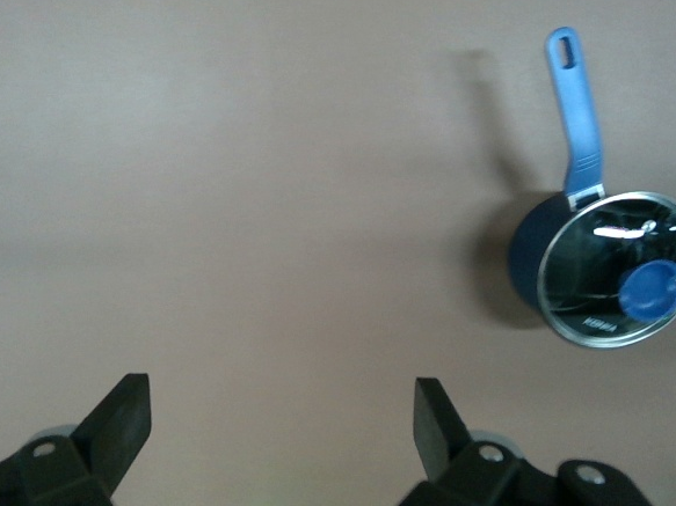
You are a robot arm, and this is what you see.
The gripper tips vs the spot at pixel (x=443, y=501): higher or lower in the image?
In the image, the gripper tips appear higher than the spot at pixel (x=443, y=501).
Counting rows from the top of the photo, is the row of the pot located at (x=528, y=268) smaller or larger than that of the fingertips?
The row number is smaller for the pot located at (x=528, y=268).
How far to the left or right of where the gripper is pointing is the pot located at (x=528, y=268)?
Estimate: 0.25 m right.
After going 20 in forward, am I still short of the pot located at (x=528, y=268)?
No.
